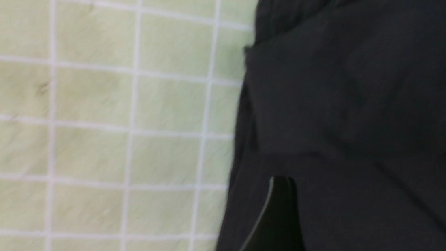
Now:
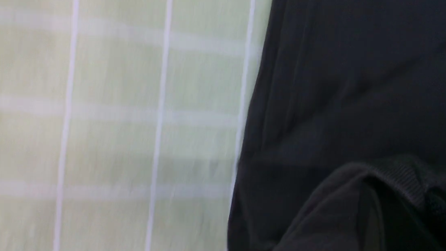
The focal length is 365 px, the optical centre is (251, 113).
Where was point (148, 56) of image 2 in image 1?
[194, 93]
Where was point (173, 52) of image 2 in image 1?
[214, 89]
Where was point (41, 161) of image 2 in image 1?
[106, 175]
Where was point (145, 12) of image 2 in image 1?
[193, 57]
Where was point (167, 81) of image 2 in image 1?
[208, 113]
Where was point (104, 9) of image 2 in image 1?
[160, 55]
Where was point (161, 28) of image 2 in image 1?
[206, 70]
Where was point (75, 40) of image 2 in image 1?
[135, 80]
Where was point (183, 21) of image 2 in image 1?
[224, 64]
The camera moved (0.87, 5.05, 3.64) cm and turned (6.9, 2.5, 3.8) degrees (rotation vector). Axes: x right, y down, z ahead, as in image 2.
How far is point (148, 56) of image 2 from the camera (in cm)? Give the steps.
In image 1: (194, 93)
Lens distortion: small
With the camera's turn undone = (194, 93) rotated by (-6.9, -2.5, -3.8) degrees = (178, 141)
Disparity in y = 141 - 56 = 85 px
Pixels from centre = 141 - 113 = 28 px
Depth = (focal length × move down - pixels from centre × move ahead) / disparity = (365 × 5.05 - 28 × 3.64) / 85 = (1843.25 - 101.92) / 85 = 1741.33 / 85 = 20.5 cm
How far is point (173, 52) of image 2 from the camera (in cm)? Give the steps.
In image 1: (214, 89)
Lens distortion: small
With the camera's turn undone = (214, 89) rotated by (-6.9, -2.5, -3.8) degrees = (198, 136)
Disparity in y = 136 - 52 = 84 px
Pixels from centre = 136 - 113 = 23 px
Depth = (focal length × move down - pixels from centre × move ahead) / disparity = (365 × 5.05 - 23 × 3.64) / 84 = (1843.25 - 83.72) / 84 = 1759.53 / 84 = 20.9 cm
